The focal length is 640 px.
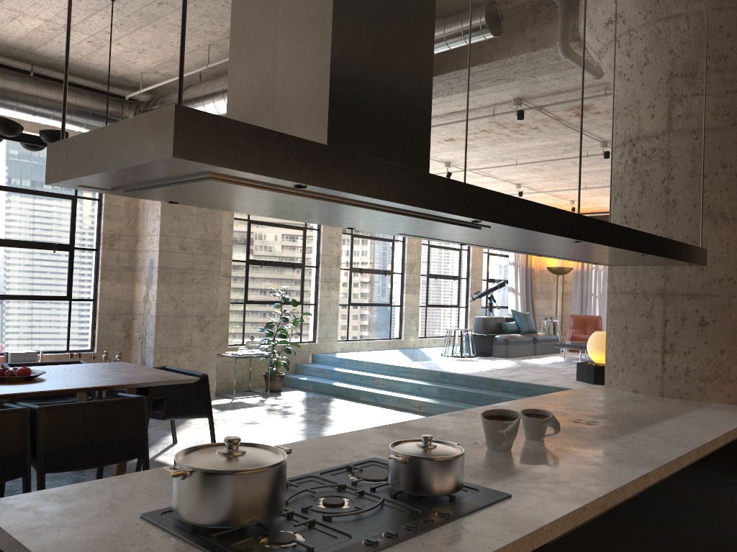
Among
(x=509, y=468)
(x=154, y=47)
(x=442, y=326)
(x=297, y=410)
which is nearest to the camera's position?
(x=509, y=468)

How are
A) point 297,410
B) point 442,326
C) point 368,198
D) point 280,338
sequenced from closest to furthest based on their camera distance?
point 368,198, point 297,410, point 280,338, point 442,326

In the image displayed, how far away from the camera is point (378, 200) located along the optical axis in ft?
4.76

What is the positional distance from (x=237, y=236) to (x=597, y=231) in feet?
25.2

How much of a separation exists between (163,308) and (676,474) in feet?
22.0

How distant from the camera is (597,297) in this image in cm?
1521

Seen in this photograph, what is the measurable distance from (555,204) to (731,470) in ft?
39.8

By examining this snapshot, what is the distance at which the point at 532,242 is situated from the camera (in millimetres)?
2396

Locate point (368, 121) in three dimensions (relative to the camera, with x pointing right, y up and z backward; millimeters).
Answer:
(1, 370, -1522)

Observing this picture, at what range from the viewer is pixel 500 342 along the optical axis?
36.4 ft

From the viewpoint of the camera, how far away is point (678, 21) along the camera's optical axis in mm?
3665

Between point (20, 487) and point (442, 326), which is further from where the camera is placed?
point (442, 326)

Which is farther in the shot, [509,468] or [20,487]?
[20,487]

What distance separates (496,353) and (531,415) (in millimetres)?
8835

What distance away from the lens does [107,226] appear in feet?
26.1

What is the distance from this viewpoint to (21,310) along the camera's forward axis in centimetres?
730

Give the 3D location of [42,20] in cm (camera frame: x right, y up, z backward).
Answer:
(-289, 227, -567)

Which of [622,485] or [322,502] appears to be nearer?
[322,502]

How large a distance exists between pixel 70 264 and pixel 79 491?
6.72 meters

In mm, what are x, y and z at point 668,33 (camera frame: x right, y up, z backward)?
(1749, 1417, -3724)

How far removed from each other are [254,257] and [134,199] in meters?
2.10

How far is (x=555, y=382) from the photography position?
7.99 m

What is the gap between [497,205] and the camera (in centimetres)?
181
